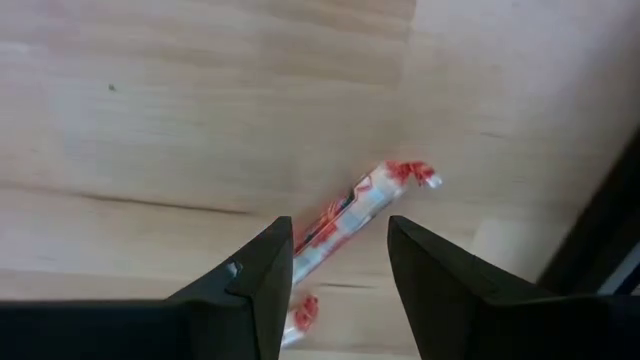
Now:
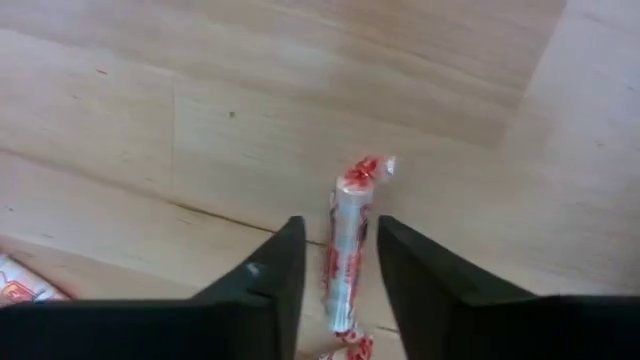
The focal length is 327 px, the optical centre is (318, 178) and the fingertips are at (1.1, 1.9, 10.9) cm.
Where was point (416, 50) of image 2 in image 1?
out of view
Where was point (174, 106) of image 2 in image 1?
[43, 86]
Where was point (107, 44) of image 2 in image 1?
out of view
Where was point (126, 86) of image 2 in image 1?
out of view
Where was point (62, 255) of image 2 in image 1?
out of view
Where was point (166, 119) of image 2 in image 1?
[38, 103]
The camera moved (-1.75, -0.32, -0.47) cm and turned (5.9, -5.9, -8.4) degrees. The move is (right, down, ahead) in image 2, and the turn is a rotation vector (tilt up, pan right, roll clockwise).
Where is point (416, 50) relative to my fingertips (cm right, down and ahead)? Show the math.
Match in image 1: out of view, so can't triangulate
Estimated depth ≈ 9.0 cm
Right of the camera = (x − centre x) × depth / focal length = (416 − 318) × 9.0 / 327 = 2.7 cm
Down from the camera = (y − centre y) × depth / focal length = (50 − 178) × 9.0 / 327 = -3.5 cm
Offset = (right, down, depth) − fingertips = (2.7, -3.5, 9.0) − (1.1, 1.9, 10.9) = (1.6, -5.4, -1.9) cm
Between the fingers? no
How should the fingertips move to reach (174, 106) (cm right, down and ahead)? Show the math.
Match in image 1: (43, 86)
Lens distortion: small
Without the rotation = (43, 86) rotated by (-5.9, 5.9, 8.4) degrees = (114, 94)
Parallax in x = 114 − 174 = -60 px
Pixels from centre = 114 − 318 = -204 px
Depth = (focal length × move right − pixels from centre × move ahead) / parallax = (327 × (-1.75) − (-204) × (-0.47)) / (-60) = (-572.25 − 95.88) / (-60) = -668.13 / (-60) = 11.1 cm
Right of the camera = (x − centre x) × depth / focal length = (174 − 318) × 11.1 / 327 = -4.9 cm
Down from the camera = (y − centre y) × depth / focal length = (106 − 178) × 11.1 / 327 = -2.4 cm
Offset = (right, down, depth) − fingertips = (-4.9, -2.4, 11.1) − (1.1, 1.9, 10.9) = (-6.0, -4.3, 0.2) cm
Between the fingers? no
